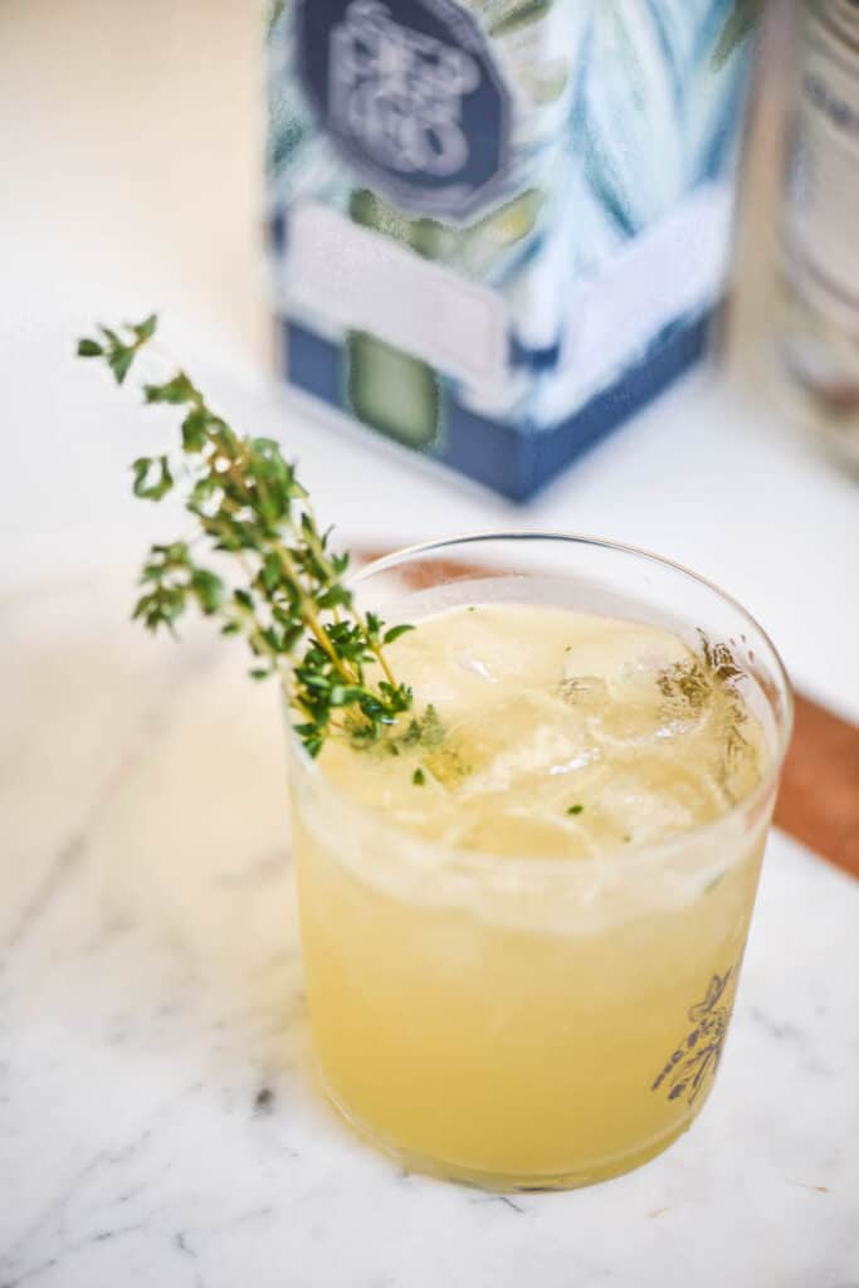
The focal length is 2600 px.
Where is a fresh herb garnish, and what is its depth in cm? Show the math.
Location: (267, 566)
Edge pixels: (101, 330), (375, 740)
Span in pixels = sqrt((375 - 101)^2 + (740 - 330)^2) = 493 px
Actual span: about 8.6 cm
Depth = focal length * actual span / span in pixels = 2600 * 8.6 / 493 = 45.4 cm
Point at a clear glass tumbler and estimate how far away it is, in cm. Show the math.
Location: (531, 941)
Edge pixels: (479, 1182), (603, 544)
Span in pixels = sqrt((603 - 479)^2 + (1182 - 544)^2) = 650 px
Actual span: about 11.5 cm
Depth = focal length * actual span / span in pixels = 2600 * 11.5 / 650 = 46.0 cm
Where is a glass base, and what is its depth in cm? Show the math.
Location: (501, 1176)
Edge pixels: (338, 1115), (660, 1152)
Span in pixels = sqrt((660 - 338)^2 + (1152 - 1115)^2) = 324 px
Actual span: about 6.0 cm
Depth = focal length * actual span / span in pixels = 2600 * 6.0 / 324 = 48.1 cm
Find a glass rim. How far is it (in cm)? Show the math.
Location: (611, 853)
Edge pixels: (287, 721), (790, 721)
Span in pixels = 790 - 287 = 503 px
Actual span: about 8.5 cm
Depth = focal length * actual span / span in pixels = 2600 * 8.5 / 503 = 43.9 cm
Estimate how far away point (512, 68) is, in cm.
57.8
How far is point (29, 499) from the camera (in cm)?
66.6
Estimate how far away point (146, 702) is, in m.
0.592
